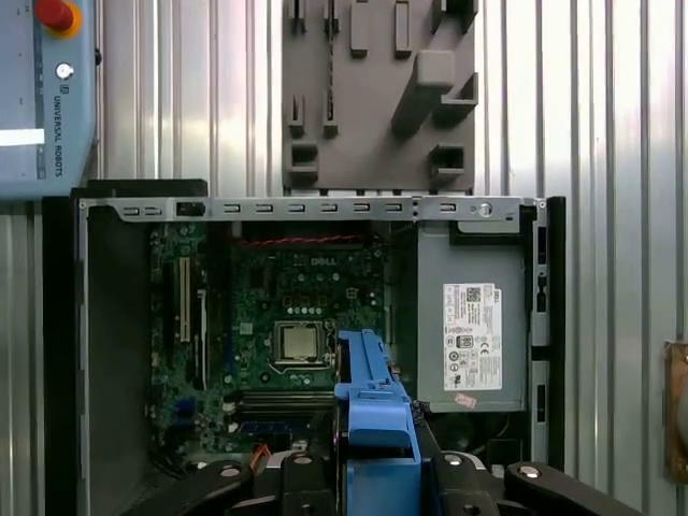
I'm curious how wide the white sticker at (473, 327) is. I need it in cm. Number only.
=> 4
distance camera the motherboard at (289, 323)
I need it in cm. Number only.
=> 44
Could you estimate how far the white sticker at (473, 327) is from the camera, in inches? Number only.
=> 12
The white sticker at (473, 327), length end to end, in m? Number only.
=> 0.08
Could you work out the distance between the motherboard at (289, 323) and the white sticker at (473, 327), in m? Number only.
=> 0.20
